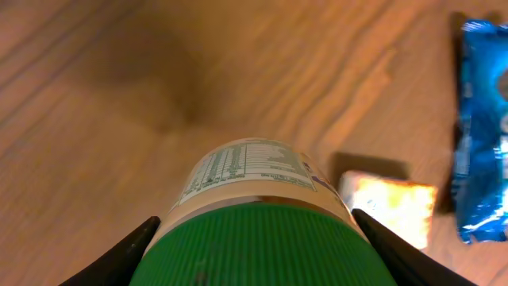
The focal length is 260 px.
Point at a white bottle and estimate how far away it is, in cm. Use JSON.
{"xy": [254, 179], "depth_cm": 7.1}
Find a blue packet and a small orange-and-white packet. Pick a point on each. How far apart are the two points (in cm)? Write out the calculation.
Blue packet: at (484, 126), depth ≈ 22.0 cm
Small orange-and-white packet: at (390, 202), depth ≈ 19.8 cm
Offset in the image plane ≈ 11.1 cm
Depth offset = 22.0 - 19.8 = 2.2 cm
Distance = sqrt(offset in the image plane^2 + depth offset^2) = sqrt(11.1^2 + 2.2^2) = 11.3 cm
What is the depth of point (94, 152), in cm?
19.0
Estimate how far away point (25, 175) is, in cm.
18.3
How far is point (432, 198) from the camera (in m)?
0.20
